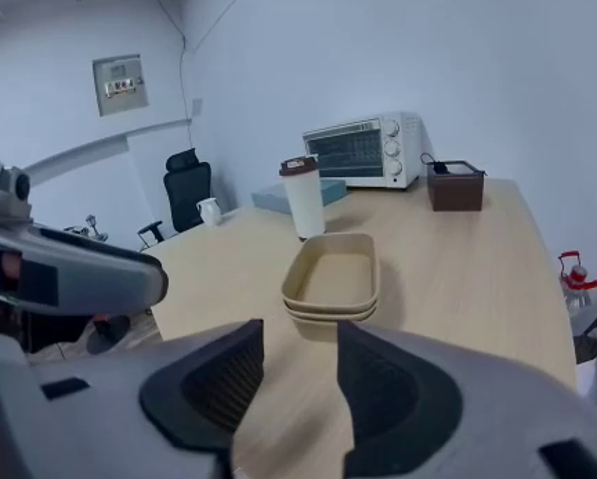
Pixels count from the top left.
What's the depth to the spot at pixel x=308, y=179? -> 41.1 centimetres
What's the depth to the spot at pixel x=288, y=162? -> 40.2 centimetres
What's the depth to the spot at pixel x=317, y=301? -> 29.5 centimetres
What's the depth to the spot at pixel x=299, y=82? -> 95.0 centimetres
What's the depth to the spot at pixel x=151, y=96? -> 149.3 centimetres
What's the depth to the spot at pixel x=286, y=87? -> 102.1 centimetres
